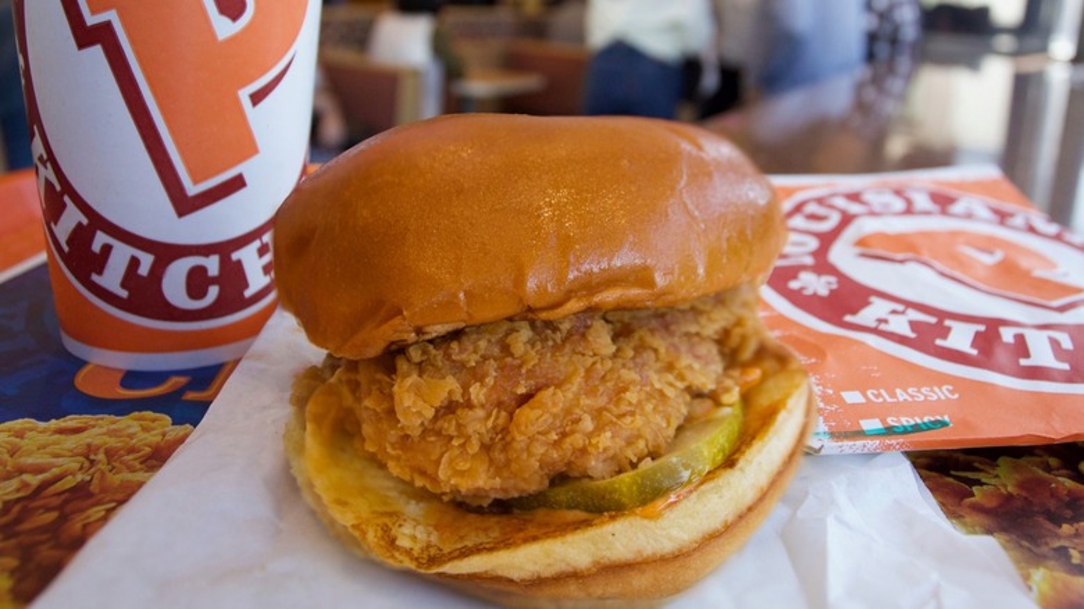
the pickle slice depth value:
23.1 centimetres
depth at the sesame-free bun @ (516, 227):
22.6 centimetres
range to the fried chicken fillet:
23.3 centimetres
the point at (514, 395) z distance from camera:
23.5 centimetres
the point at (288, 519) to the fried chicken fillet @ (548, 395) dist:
6.2 centimetres
